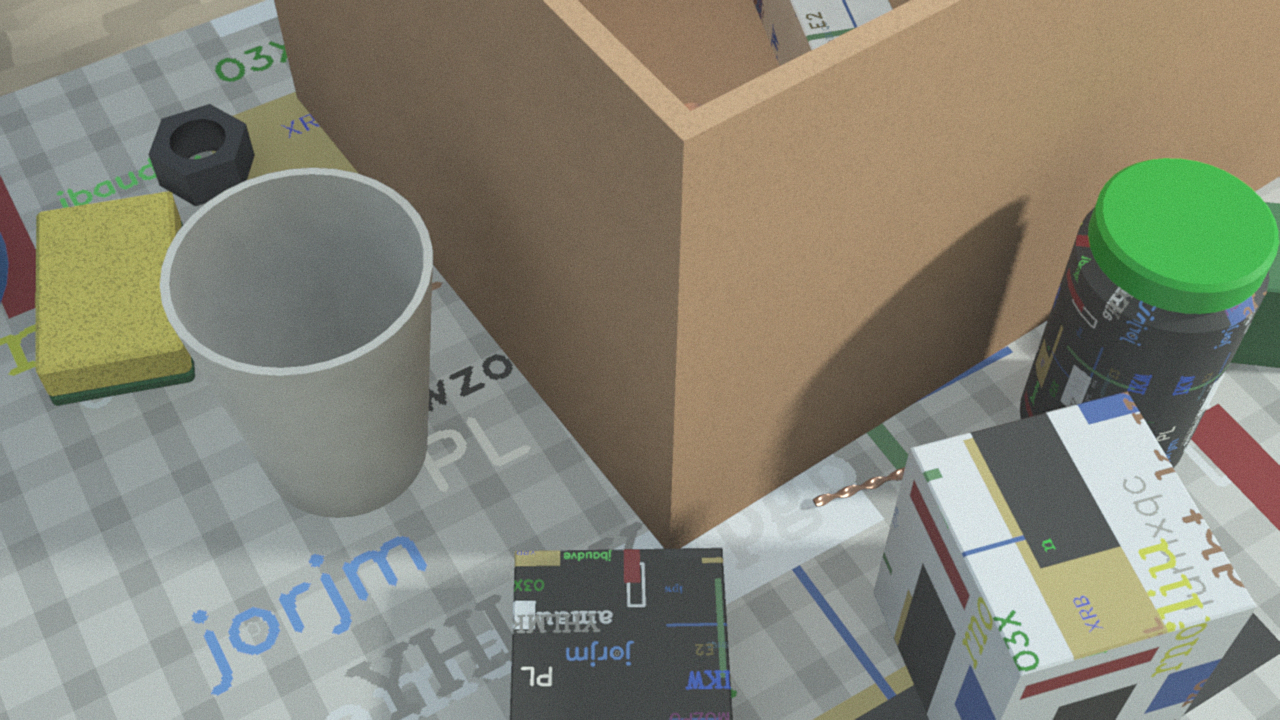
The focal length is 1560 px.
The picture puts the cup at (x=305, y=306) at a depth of 23 inches.
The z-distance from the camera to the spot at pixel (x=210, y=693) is 22 inches.
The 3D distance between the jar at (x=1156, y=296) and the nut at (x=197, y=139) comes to 17 inches.
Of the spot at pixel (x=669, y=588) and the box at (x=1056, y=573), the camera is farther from the spot at pixel (x=669, y=588).
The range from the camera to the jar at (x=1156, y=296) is 20 inches.
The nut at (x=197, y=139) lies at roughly 28 inches from the camera.
